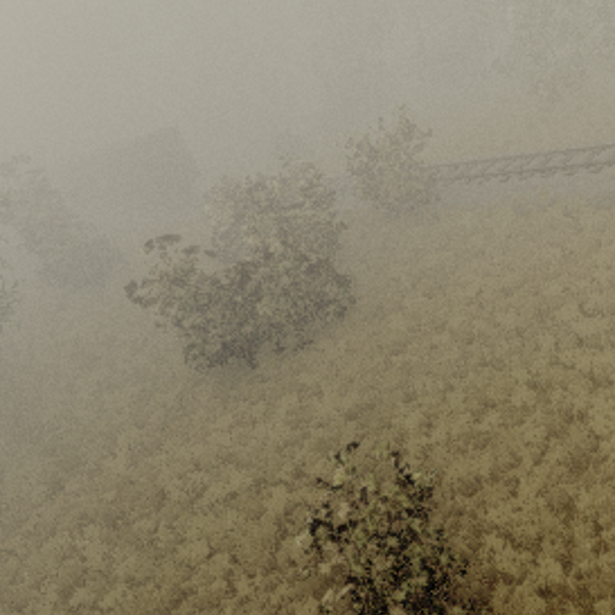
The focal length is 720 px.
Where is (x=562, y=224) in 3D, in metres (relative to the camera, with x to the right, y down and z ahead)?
(7.95, -2.61, 21.26)

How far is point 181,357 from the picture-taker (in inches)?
1051

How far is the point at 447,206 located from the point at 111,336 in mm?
14417

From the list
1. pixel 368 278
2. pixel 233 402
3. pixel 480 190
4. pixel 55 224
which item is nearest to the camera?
pixel 233 402

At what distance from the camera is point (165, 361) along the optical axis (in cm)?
2735

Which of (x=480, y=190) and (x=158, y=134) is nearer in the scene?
(x=480, y=190)

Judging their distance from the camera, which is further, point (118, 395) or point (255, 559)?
point (118, 395)

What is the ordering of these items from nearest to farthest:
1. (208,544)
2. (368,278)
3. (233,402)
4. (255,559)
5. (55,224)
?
(255,559) < (208,544) < (233,402) < (368,278) < (55,224)

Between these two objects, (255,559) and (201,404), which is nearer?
(255,559)

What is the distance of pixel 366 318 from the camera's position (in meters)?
22.3

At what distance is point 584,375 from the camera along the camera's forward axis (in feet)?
48.5

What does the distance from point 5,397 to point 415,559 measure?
77.0ft

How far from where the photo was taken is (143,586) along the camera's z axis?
1550cm

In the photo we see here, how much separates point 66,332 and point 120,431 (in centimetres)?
1302

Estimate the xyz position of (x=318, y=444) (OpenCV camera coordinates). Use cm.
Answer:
(39, 300, 1652)

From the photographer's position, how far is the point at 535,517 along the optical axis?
1156 cm

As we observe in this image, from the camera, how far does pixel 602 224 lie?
65.8 feet

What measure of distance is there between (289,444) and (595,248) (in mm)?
9741

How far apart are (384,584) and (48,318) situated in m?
33.2

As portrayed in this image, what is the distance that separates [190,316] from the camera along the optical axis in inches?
869
